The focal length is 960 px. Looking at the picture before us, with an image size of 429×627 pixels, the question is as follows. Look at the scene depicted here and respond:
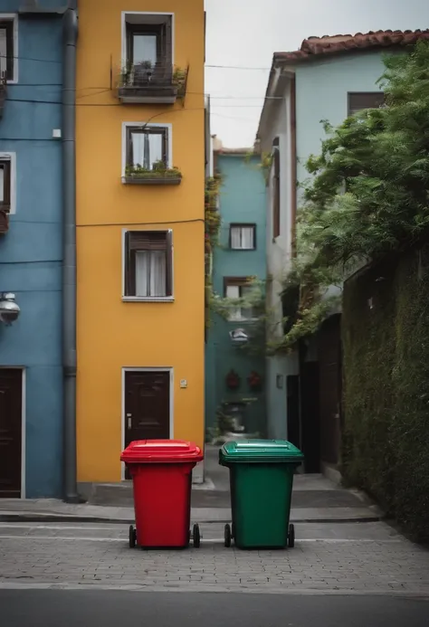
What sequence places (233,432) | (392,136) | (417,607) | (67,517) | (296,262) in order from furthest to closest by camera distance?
1. (233,432)
2. (296,262)
3. (67,517)
4. (392,136)
5. (417,607)

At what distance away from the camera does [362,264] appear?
16.3 meters

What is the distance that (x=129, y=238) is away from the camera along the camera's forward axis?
1819cm

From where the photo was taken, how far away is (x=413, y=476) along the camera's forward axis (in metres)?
11.5

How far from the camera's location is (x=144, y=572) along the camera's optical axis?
31.2ft

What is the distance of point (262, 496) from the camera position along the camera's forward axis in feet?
35.9

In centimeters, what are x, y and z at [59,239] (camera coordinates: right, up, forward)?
(-282, 135, 1753)

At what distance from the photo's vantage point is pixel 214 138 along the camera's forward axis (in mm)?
34562

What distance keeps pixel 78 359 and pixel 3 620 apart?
10.9m

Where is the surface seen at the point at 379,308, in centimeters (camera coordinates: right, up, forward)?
(243, 7, 1420)

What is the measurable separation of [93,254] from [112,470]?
4040 millimetres

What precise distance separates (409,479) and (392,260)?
3379 millimetres

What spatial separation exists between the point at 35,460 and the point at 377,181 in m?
8.40

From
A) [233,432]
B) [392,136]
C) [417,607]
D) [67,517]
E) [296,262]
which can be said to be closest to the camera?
[417,607]

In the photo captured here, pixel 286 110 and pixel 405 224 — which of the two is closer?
pixel 405 224

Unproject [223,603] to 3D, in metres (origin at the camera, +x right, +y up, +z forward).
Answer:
(0.07, -2.38, 7.91)

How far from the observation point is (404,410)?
11938mm

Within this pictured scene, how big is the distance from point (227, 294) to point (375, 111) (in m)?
19.4

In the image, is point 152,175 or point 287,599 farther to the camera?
point 152,175

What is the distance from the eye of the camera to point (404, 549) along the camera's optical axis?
11.4 m

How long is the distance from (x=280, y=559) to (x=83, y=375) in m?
8.27

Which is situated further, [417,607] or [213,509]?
[213,509]

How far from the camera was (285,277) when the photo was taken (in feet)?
74.2
